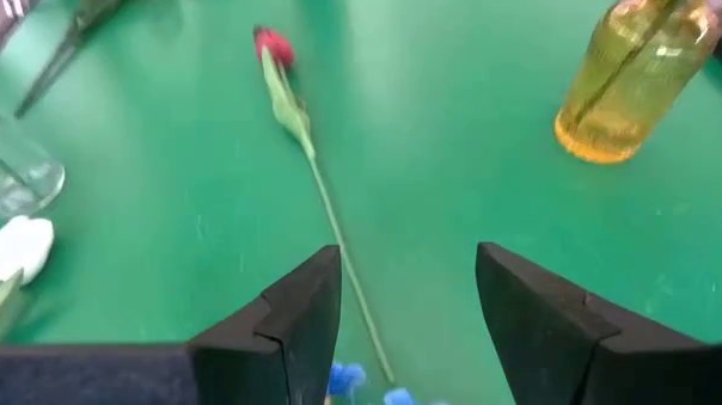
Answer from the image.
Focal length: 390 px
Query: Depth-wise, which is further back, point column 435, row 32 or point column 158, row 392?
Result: Point column 435, row 32.
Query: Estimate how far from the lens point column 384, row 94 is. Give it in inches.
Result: 13.9 inches.
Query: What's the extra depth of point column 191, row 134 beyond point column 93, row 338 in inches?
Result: 3.9 inches.
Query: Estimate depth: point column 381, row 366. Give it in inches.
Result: 8.7 inches.
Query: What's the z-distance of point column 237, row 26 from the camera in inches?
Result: 17.2 inches.
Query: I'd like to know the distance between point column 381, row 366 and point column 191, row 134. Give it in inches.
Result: 9.9 inches.
